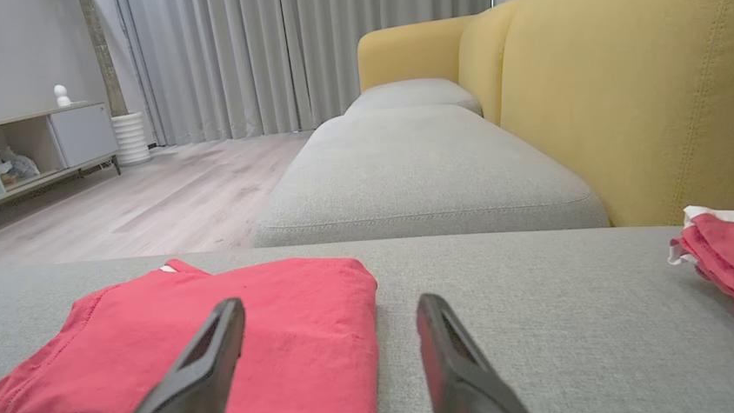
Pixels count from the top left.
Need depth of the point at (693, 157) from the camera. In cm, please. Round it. It's roughly 55 cm from the lens.
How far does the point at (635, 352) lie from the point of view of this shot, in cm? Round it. The camera is 25 cm from the point at (635, 352).
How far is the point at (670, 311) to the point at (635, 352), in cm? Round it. My estimate is 6 cm.
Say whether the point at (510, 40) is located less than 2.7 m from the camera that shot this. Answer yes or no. Yes.
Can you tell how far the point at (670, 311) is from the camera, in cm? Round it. 29 cm.
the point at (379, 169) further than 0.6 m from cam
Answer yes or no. Yes.
